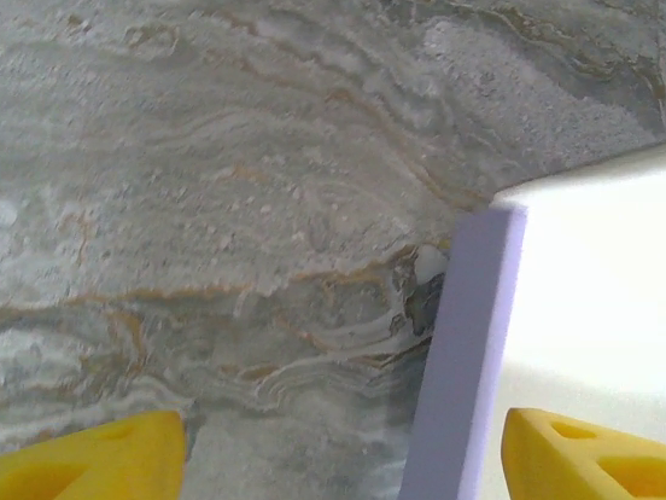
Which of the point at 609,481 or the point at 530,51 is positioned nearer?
the point at 609,481

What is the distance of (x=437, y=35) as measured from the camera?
9.83 inches

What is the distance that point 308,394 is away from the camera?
0.199 meters

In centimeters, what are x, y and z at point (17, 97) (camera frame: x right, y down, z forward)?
(-12.4, -6.0, 18.6)

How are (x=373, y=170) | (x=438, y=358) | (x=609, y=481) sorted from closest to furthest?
(x=609, y=481) < (x=438, y=358) < (x=373, y=170)

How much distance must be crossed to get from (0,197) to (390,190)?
0.527 feet

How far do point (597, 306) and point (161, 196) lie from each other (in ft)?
0.698

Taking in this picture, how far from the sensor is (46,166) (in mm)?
184

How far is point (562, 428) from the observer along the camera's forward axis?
0.080 m

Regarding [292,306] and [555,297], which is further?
[555,297]

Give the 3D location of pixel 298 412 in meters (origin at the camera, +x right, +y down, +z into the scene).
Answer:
(-0.014, 0.068, 0.196)

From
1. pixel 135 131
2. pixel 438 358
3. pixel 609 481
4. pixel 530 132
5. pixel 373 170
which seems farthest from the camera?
pixel 530 132

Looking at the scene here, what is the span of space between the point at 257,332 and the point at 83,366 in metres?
0.066

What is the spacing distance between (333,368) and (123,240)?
0.101 m

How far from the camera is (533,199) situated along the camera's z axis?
16.5 centimetres

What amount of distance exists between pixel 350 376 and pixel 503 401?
7.5cm

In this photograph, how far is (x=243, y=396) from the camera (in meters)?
0.191

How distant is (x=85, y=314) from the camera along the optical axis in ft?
0.588

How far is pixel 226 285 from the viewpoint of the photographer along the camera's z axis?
0.197 meters

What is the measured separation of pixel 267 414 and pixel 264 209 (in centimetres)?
8.6

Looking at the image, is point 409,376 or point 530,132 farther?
point 530,132

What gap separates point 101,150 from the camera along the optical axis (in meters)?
0.191

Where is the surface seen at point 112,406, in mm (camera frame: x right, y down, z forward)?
(-83, 59, 177)
